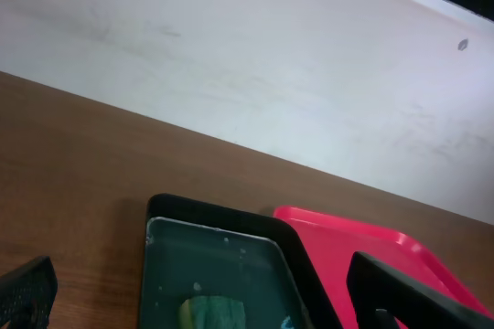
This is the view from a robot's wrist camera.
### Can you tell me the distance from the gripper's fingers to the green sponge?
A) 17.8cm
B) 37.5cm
A

